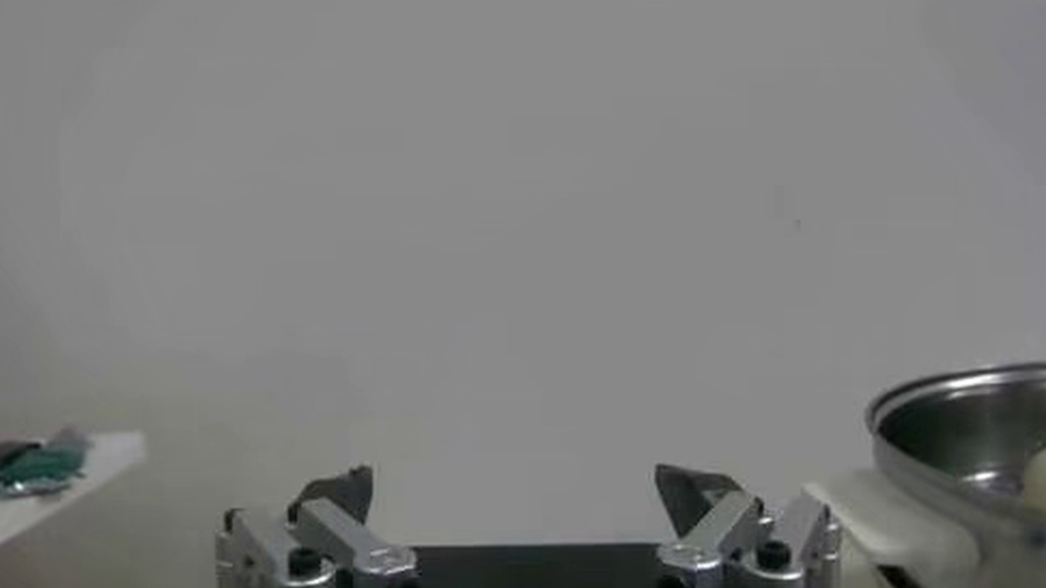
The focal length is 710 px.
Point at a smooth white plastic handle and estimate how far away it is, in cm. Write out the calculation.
Position in the image: (900, 533)
Edge pixels: (825, 483), (956, 569)
Size in the image = sqrt((956 - 825)^2 + (569 - 483)^2) = 157 px
Physical size: about 7.7 cm
Distance = focal length * physical size / size in the image = 710 * 7.7 / 157 = 34.8 cm
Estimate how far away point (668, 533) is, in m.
0.666
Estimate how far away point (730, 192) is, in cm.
61.9
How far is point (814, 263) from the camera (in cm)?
61.8
